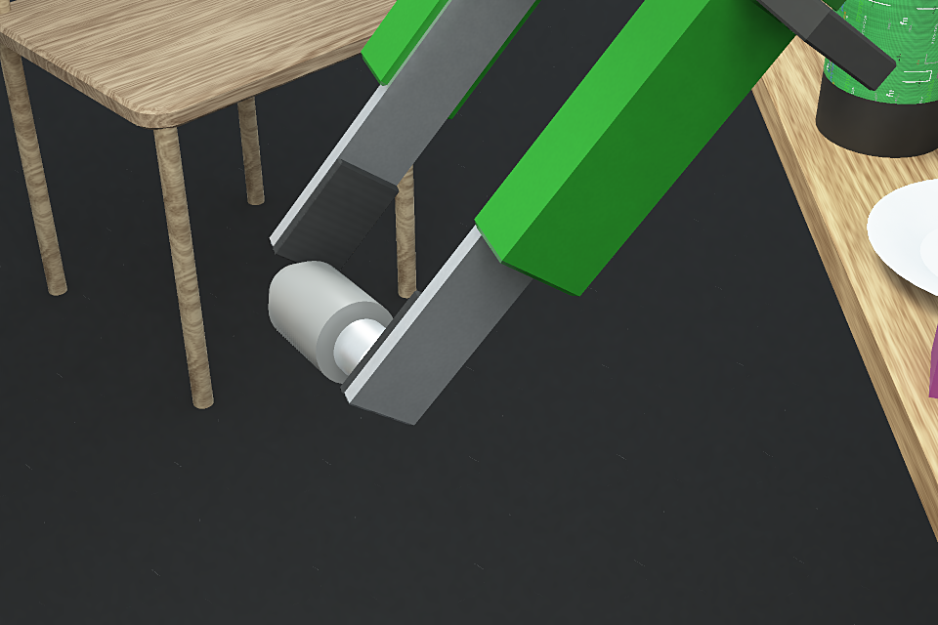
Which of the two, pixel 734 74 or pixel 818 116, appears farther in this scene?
pixel 818 116

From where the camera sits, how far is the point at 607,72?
0.815ft

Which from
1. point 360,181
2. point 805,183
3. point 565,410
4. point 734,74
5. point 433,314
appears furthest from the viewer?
point 565,410

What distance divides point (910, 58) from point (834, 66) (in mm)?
53

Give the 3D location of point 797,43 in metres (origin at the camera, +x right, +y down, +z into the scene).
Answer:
(0.252, -0.206, 1.093)

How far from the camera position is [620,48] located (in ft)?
0.813

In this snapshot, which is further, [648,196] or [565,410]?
[565,410]

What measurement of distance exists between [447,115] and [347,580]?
1.441m

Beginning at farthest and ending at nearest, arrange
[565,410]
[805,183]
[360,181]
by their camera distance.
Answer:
[565,410] → [805,183] → [360,181]

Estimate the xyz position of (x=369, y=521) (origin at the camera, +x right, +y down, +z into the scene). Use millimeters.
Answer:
(-124, 261, 1779)

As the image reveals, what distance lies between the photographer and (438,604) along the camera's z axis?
1.668 m

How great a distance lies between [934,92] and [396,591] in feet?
3.199

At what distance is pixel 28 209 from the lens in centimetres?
238.6

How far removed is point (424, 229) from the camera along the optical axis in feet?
7.656

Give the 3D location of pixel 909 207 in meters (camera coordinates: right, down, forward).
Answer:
(0.269, -0.064, 0.873)

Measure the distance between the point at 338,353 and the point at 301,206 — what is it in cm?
4.0

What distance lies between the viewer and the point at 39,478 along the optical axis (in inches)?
72.66

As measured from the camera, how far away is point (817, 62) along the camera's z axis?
106.5 cm

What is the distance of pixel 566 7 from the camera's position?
10.039 ft

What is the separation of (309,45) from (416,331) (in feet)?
5.291

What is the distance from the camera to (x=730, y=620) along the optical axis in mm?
1647

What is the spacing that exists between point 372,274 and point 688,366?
519 millimetres
